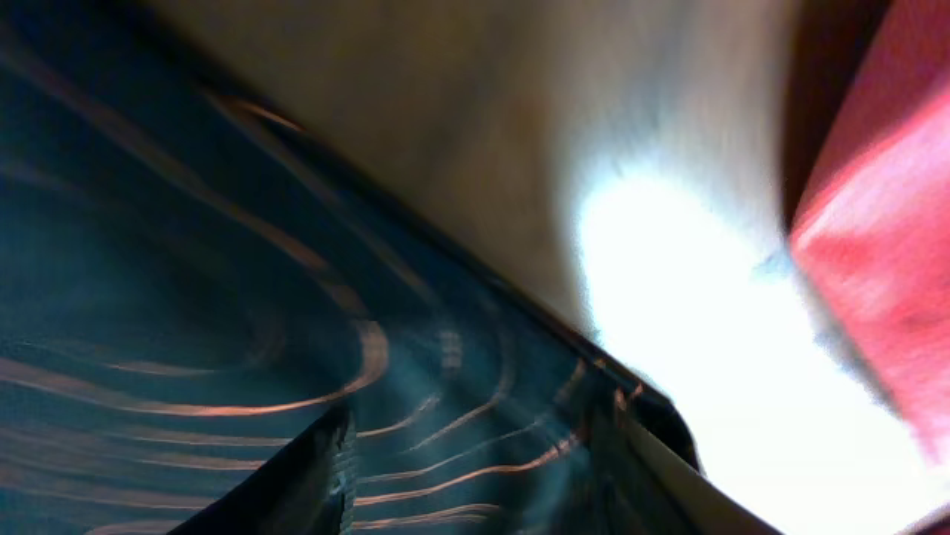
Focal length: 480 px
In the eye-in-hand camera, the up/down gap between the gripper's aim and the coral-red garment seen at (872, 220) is 0.045 m up.
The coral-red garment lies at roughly 0.078 m from the camera.
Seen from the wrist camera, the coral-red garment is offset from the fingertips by 0.066 m to the right.
